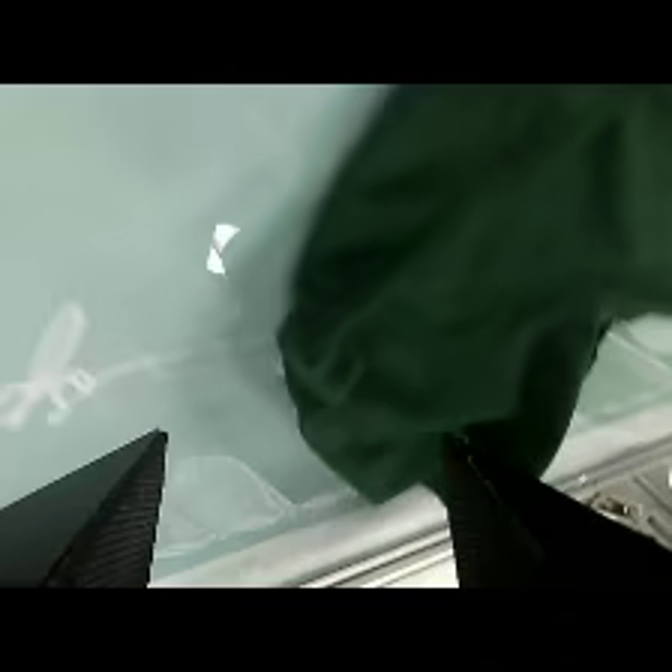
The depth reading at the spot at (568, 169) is 274 millimetres.
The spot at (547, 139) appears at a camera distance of 258 millimetres.
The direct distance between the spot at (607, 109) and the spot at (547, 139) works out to 26 millimetres.
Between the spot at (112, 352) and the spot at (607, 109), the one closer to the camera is the spot at (112, 352).
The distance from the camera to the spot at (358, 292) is 261 millimetres.
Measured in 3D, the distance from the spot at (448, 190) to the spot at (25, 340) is 147 millimetres.
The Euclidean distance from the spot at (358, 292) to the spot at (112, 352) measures 89 millimetres.
